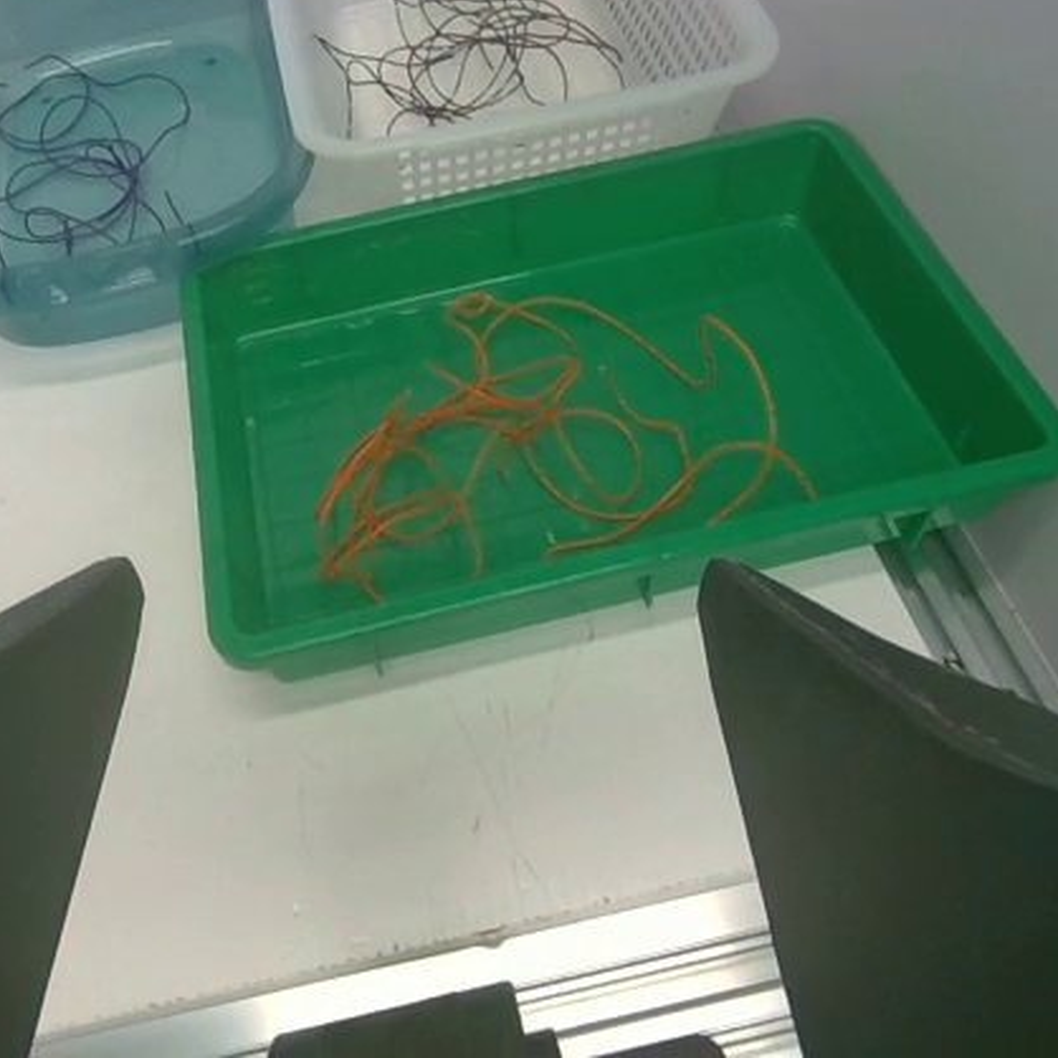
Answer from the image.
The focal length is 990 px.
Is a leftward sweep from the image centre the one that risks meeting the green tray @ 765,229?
no
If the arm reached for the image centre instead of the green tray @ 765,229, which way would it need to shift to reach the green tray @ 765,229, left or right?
right
